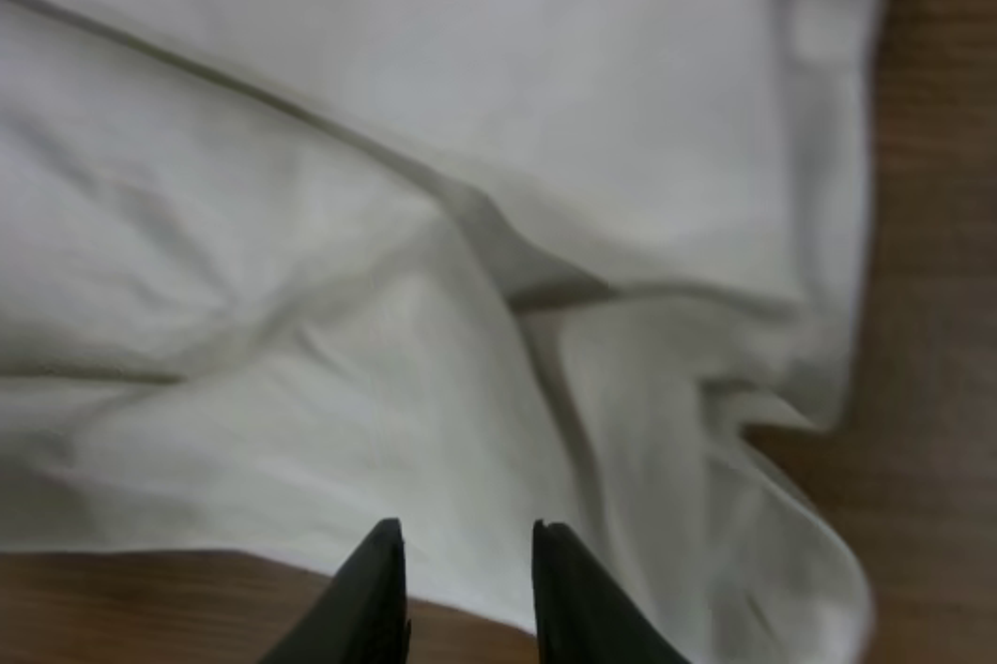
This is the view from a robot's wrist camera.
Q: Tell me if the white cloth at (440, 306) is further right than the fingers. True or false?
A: false
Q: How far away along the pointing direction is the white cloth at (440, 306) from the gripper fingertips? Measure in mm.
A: It's 83 mm.
